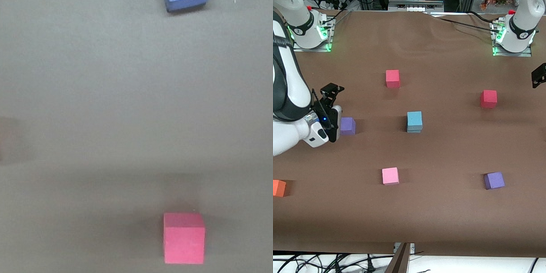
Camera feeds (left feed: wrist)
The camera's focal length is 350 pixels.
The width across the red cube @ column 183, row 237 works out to 6.2 centimetres.
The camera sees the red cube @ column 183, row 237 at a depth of 50.8 centimetres.
